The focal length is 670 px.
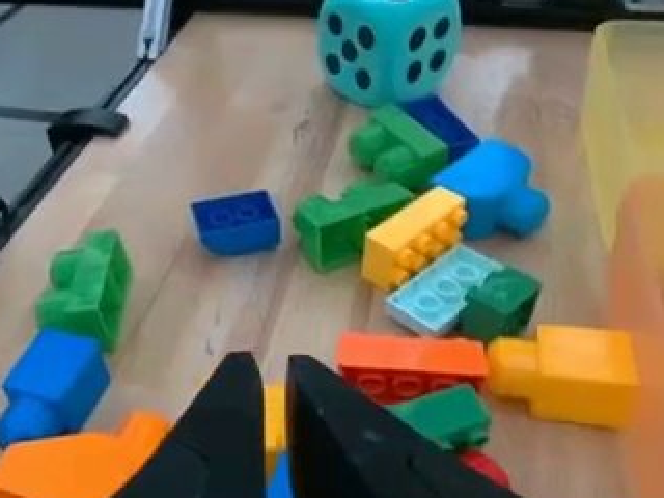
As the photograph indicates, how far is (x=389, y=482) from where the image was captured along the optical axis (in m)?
0.066

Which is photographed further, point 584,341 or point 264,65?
point 264,65

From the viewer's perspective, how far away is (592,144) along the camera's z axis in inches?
18.68

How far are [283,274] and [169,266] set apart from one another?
6.8cm

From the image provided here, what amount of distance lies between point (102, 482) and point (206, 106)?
0.354m

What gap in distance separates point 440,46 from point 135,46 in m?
0.281

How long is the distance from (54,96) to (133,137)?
1983 millimetres

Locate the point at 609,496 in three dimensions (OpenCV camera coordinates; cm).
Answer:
(11.0, 10.1, 29.3)

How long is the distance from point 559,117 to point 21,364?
0.414 m

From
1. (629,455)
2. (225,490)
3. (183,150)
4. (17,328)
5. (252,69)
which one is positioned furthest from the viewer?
(252,69)

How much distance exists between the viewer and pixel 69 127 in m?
0.494

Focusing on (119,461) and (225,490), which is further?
(119,461)

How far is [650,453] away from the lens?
0.909 ft

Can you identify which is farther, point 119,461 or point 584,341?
point 584,341

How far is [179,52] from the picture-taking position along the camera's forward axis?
23.77 inches

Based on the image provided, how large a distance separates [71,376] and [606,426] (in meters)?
0.237

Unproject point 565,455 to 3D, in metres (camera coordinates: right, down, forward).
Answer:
(0.098, 0.089, 0.307)

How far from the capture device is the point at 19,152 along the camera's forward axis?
1967 mm

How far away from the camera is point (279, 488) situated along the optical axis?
0.091 meters

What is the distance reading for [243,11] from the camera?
672 millimetres

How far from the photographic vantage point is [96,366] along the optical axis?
300 millimetres

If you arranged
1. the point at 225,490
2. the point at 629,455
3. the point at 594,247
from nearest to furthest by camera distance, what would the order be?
the point at 225,490 → the point at 629,455 → the point at 594,247

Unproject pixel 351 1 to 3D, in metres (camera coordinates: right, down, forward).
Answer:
(0.011, -0.176, 0.490)
